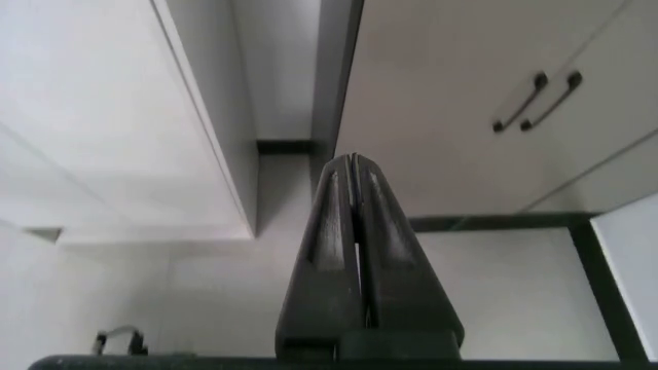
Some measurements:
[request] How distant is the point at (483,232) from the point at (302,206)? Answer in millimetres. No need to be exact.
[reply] 570
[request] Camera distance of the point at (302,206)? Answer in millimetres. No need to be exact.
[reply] 1006
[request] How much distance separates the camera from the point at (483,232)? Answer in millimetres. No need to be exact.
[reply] 1043
